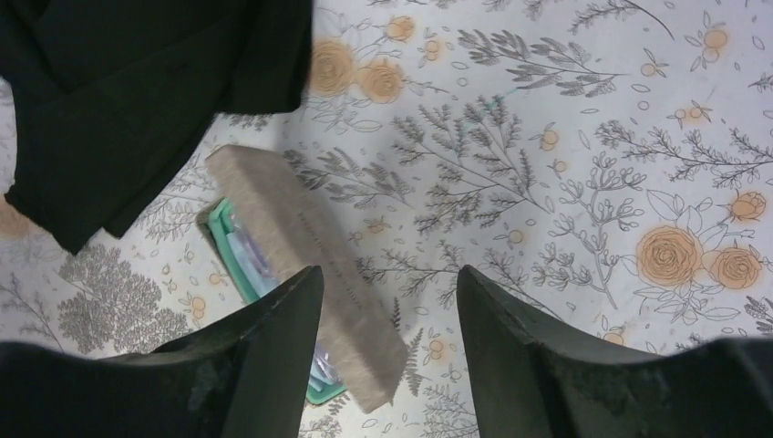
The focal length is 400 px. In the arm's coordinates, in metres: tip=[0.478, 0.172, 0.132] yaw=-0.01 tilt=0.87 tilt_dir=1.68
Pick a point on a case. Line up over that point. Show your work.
Case: pixel (301, 233)
Spot straight below the gripper: (415, 246)
Offset right in the picture ≈ -0.058 m
Offset up in the picture ≈ 0.012 m
Picture right, in the arm's axes = (cos(yaw), sin(yaw)) = (cos(-0.01), sin(-0.01)) = (1.000, -0.010)
Picture up, in the arm's axes = (-sin(yaw), cos(yaw)) = (0.010, 1.000)
Move = offset right × picture right + offset up × picture up = -0.058 × (1.000, -0.010) + 0.012 × (0.010, 1.000) = (-0.058, 0.013) m
Goal = tip + move = (0.478, 0.172) + (-0.058, 0.013) = (0.420, 0.185) m
Distance to move = √((-0.058)² + 0.013²) = 0.059 m
Lined up already (within 0.02 m)? 0.059 ≥ 0.02, so no
